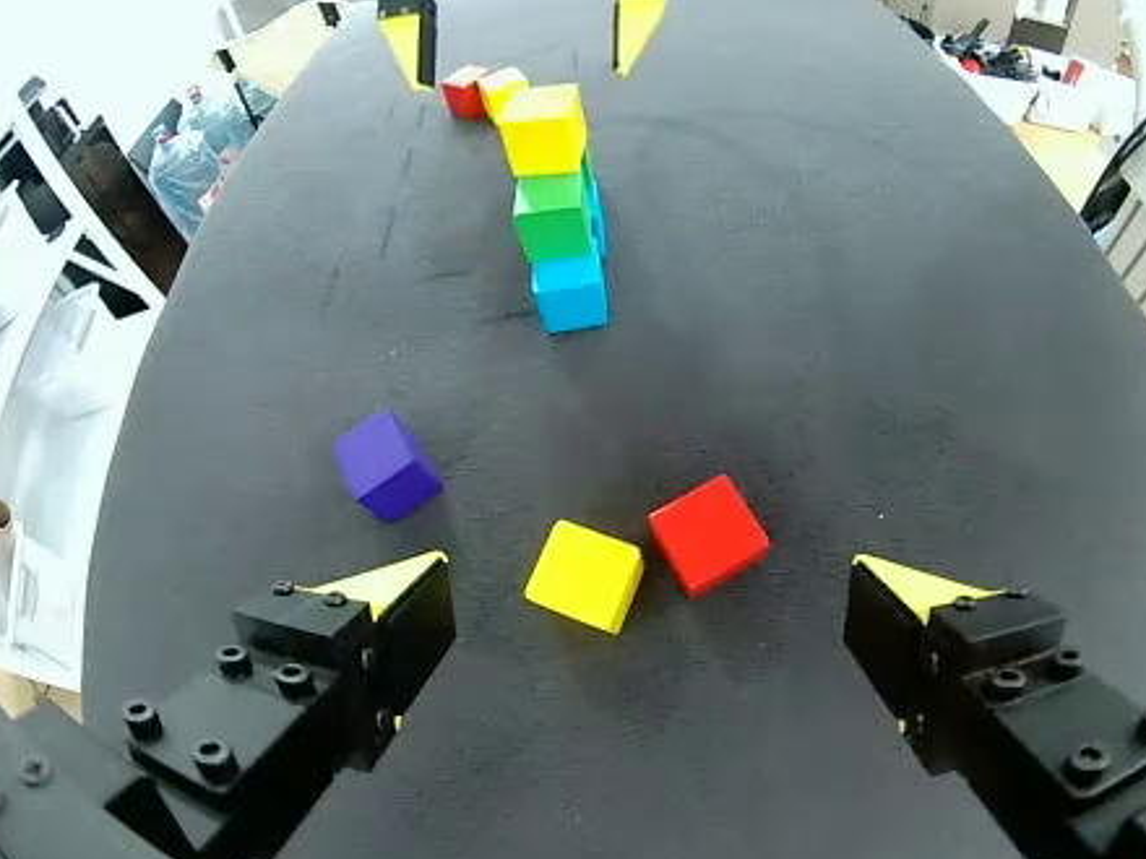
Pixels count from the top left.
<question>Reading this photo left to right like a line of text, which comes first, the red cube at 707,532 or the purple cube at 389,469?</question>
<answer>The purple cube.</answer>
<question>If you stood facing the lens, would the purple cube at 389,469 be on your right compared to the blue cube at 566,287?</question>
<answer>Yes.</answer>
